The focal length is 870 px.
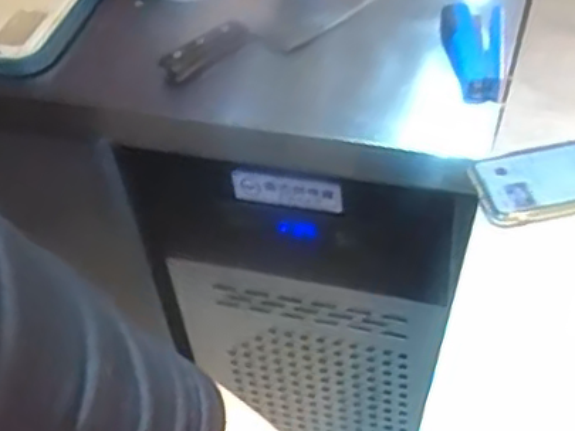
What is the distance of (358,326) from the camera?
3.221ft

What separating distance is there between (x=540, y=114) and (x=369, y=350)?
1.187 feet

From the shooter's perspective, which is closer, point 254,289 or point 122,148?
point 122,148

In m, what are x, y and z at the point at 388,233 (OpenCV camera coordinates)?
(0.100, 0.018, 0.853)

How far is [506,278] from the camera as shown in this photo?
66.1 centimetres

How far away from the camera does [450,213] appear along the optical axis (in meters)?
0.796

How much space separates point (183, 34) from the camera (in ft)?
2.926

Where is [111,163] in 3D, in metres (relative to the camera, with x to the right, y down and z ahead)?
(-0.178, -0.052, 0.896)

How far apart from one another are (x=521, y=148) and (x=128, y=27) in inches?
16.50

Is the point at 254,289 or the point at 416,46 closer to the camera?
the point at 416,46

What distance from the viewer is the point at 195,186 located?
902mm

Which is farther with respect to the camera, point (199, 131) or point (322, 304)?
point (322, 304)

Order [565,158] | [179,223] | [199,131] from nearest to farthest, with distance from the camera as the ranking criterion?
[565,158] < [199,131] < [179,223]

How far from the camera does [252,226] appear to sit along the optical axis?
0.919 m

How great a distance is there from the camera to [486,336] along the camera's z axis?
644 millimetres

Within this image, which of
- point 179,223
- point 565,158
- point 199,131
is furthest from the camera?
point 179,223

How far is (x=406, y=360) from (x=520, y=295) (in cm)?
36.1

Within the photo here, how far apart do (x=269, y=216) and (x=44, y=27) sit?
12.05 inches

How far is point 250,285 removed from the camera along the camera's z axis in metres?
0.992

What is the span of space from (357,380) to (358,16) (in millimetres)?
424

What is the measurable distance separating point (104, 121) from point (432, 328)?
40.7cm

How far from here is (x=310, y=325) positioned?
1003mm

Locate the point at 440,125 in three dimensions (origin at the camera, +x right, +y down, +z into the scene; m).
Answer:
(0.150, -0.088, 0.845)
